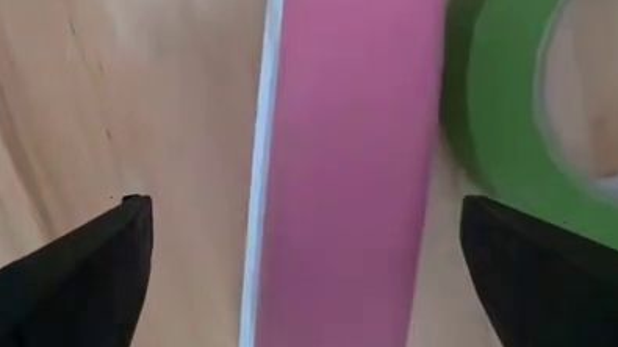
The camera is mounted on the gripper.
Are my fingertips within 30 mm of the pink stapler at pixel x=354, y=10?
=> no
